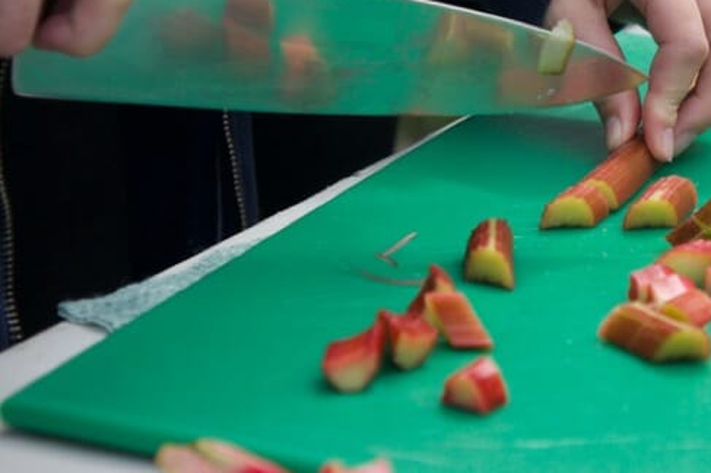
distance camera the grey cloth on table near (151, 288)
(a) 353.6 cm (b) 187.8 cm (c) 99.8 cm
(c) 99.8 cm
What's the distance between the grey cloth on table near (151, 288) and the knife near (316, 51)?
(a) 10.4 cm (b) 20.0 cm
(a) 10.4 cm
